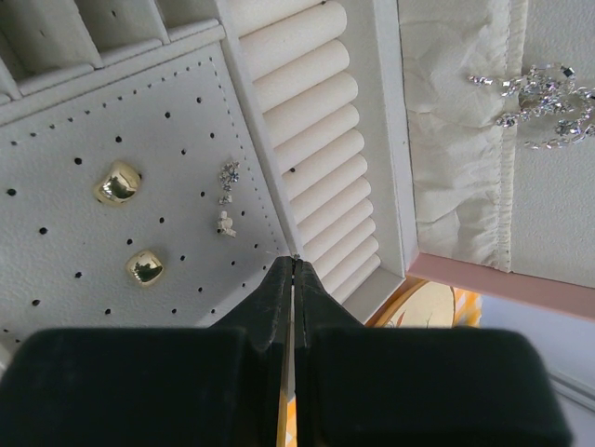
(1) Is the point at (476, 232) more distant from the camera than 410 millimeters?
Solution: No.
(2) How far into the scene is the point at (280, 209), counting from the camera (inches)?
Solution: 5.9 inches.
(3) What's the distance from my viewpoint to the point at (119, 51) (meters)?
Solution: 0.095 meters.
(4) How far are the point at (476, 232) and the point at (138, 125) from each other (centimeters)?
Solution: 17.6 centimeters.
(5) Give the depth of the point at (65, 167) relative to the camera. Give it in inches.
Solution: 3.7 inches.
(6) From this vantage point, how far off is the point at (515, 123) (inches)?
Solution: 6.1 inches.
